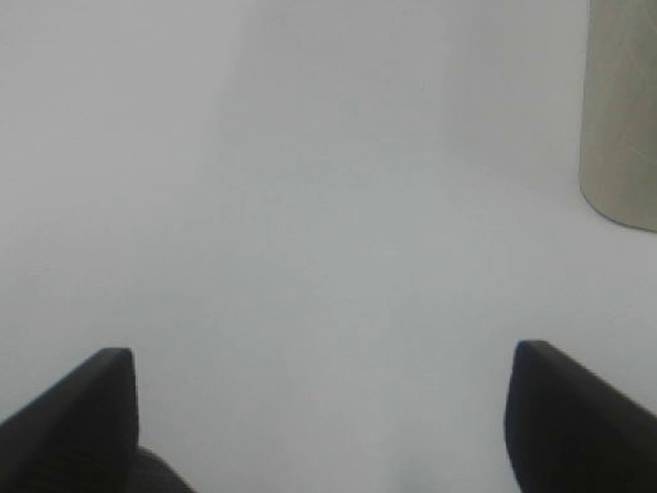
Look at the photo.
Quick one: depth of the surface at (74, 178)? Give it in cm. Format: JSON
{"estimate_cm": 39.2}

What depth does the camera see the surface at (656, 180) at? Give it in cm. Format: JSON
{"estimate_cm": 34.4}

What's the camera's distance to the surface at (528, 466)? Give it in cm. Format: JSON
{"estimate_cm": 11.3}

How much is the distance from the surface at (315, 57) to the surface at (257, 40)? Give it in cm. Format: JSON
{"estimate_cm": 4.4}

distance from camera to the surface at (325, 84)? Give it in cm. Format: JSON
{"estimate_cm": 43.6}

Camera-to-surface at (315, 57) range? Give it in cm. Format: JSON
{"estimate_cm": 44.8}

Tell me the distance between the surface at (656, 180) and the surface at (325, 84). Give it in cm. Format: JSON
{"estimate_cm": 21.1}

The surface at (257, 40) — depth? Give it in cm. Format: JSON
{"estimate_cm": 45.4}

